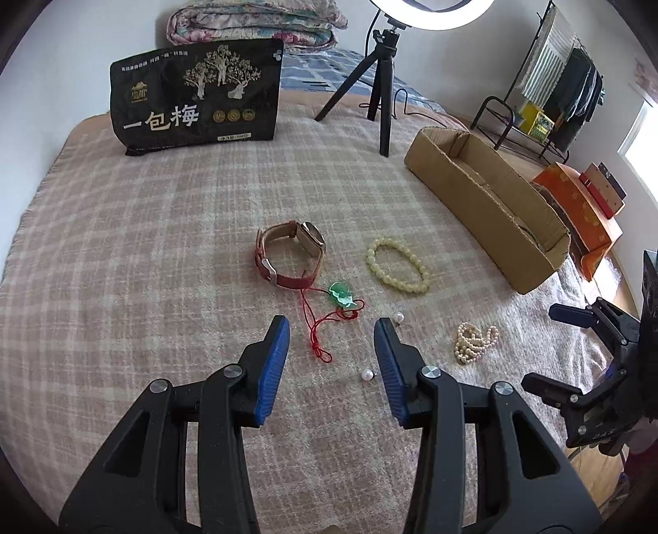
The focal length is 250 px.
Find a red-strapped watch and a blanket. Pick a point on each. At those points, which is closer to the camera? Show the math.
Red-strapped watch: at (307, 234), depth: about 21.2 cm
Blanket: at (133, 280), depth: about 16.9 cm
Compare the depths: 16.9 < 21.2
Answer: blanket
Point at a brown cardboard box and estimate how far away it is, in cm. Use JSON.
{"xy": [519, 230], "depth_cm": 22.0}
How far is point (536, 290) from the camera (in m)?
0.267
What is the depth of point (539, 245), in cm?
31.2
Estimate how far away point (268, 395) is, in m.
0.075
